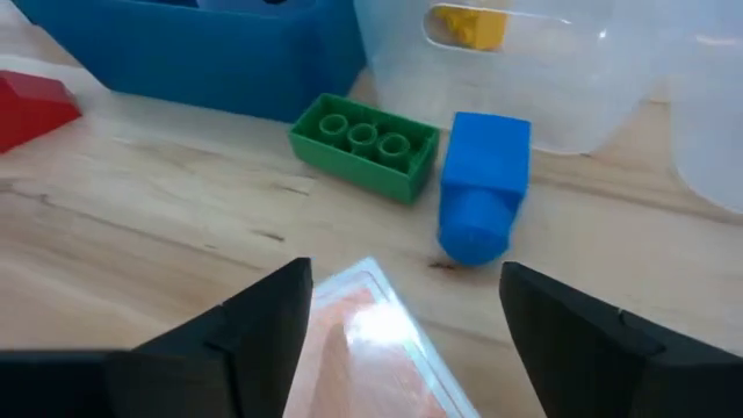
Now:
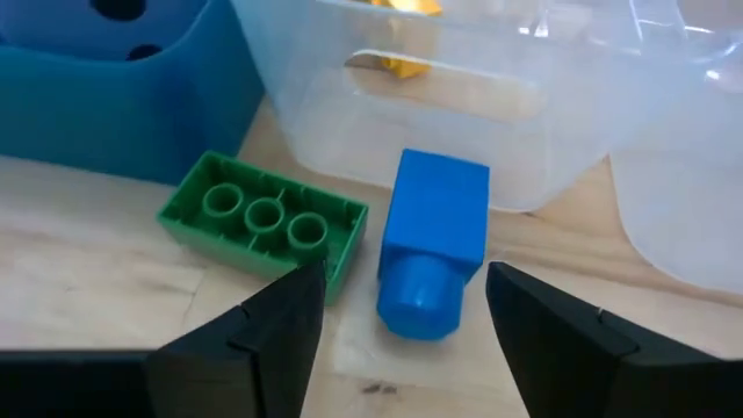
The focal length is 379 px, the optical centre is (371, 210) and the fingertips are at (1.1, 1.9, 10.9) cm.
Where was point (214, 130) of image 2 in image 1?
[330, 79]
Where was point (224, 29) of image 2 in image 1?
[342, 4]
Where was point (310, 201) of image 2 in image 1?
[396, 125]
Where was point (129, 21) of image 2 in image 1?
[278, 3]
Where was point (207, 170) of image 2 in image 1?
[322, 105]
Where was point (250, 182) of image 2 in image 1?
[352, 114]
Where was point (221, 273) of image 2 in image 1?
[327, 182]
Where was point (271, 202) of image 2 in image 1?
[367, 126]
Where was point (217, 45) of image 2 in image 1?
[338, 12]
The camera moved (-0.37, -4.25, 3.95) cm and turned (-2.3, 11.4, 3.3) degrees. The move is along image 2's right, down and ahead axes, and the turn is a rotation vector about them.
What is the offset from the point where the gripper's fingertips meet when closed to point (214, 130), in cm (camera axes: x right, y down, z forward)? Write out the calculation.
In image 1: (330, 79)
Lens distortion: small
With the camera's turn undone = (330, 79) rotated by (2.3, -11.4, -3.3) degrees = (241, 60)
Parallax in y = 60 - 130 = -70 px
Pixels from centre = 60 - 210 = -150 px
Depth = (focal length * move down - pixels from centre * move ahead) / parallax = (379 * (-4.25) - (-150) * 3.95) / (-70) = (-1610.75 - (-592.5)) / (-70) = -1018.25 / (-70) = 14.5 cm
Right of the camera = (x - centre x) * depth / focal length = (214 - 371) * 14.5 / 379 = -6.0 cm
Down from the camera = (y - centre y) * depth / focal length = (130 - 210) * 14.5 / 379 = -3.1 cm
From the fingertips = (right, down, depth) - fingertips = (-6.0, -3.1, 14.5) - (1.1, 1.9, 10.9) = (-7.1, -5.0, 3.6) cm
Between the fingers? no
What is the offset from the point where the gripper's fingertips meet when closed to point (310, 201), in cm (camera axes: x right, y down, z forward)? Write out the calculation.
In image 1: (396, 125)
Lens distortion: small
With the camera's turn undone = (396, 125) rotated by (2.3, -11.4, -3.3) degrees = (315, 109)
Parallax in y = 109 - 201 = -92 px
Pixels from centre = 109 - 210 = -101 px
Depth = (focal length * move down - pixels from centre * move ahead) / parallax = (379 * (-4.25) - (-101) * 3.95) / (-92) = (-1610.75 - (-398.95)) / (-92) = -1211.8 / (-92) = 13.2 cm
Right of the camera = (x - centre x) * depth / focal length = (310 - 371) * 13.2 / 379 = -2.1 cm
Down from the camera = (y - centre y) * depth / focal length = (201 - 210) * 13.2 / 379 = -0.3 cm
From the fingertips = (right, down, depth) - fingertips = (-2.1, -0.3, 13.2) - (1.1, 1.9, 10.9) = (-3.2, -2.2, 2.3) cm
Between the fingers? no
